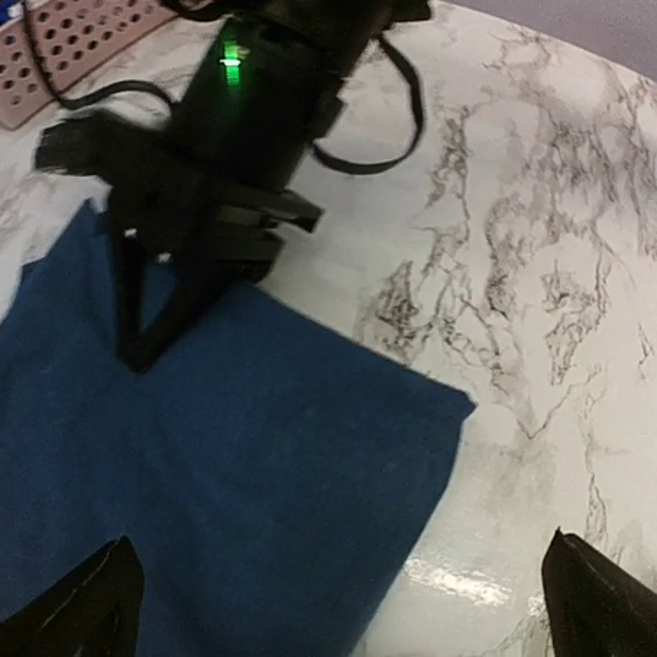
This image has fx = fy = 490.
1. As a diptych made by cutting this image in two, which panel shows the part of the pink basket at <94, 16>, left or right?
left
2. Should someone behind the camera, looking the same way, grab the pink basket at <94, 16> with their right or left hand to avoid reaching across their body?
left
